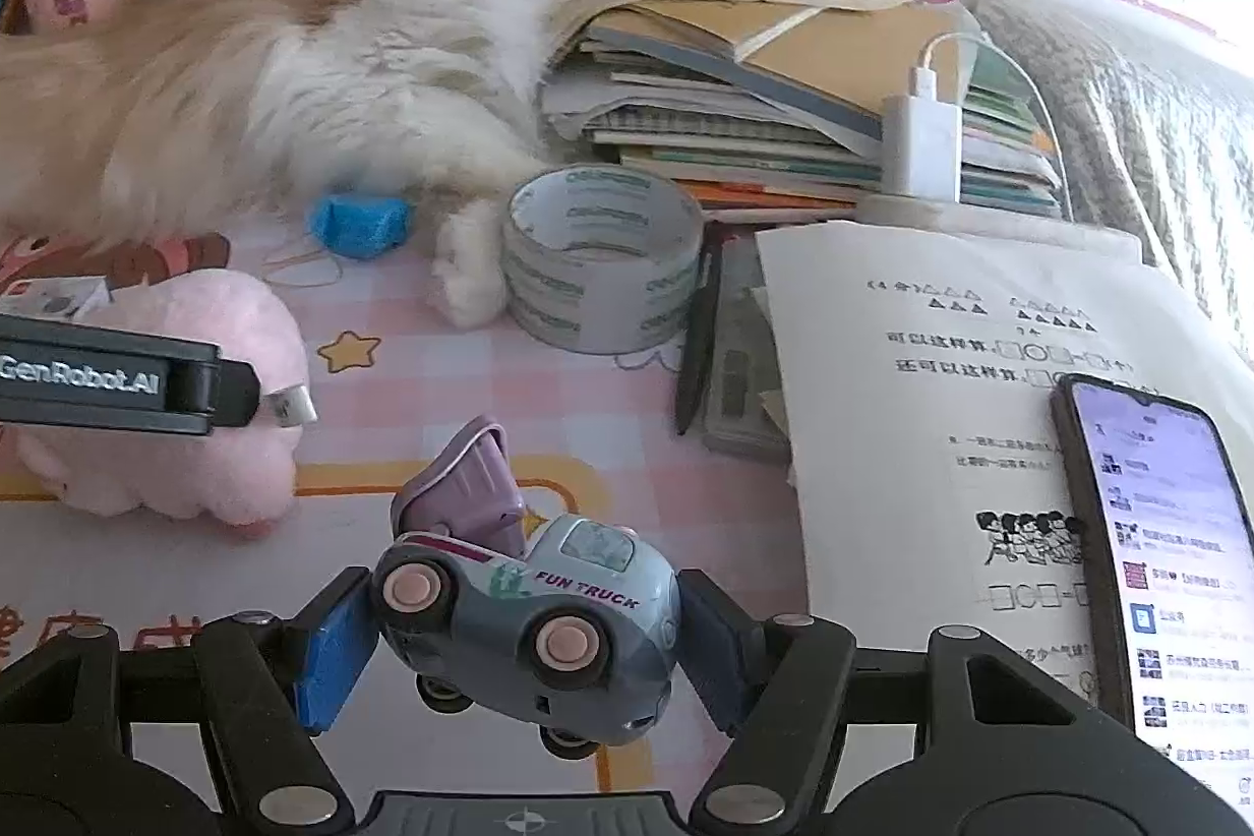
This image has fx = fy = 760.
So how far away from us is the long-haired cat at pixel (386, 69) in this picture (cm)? It's about 34 cm away.
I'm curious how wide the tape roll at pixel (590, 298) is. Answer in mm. 75 mm or so.
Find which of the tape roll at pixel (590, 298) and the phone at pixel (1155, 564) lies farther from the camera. The tape roll sits farther back.
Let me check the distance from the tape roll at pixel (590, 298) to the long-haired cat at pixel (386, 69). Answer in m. Estimated: 0.17 m.
